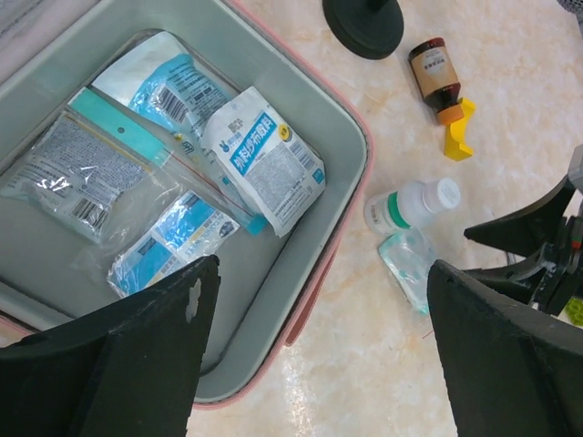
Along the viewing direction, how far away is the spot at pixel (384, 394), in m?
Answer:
0.387m
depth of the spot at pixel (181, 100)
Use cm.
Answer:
31.3cm
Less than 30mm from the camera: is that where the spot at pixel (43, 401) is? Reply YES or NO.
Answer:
NO
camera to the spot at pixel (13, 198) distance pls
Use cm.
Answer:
28.1cm
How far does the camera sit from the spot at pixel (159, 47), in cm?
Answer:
32.4cm
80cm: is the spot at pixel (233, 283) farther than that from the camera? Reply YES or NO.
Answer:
NO
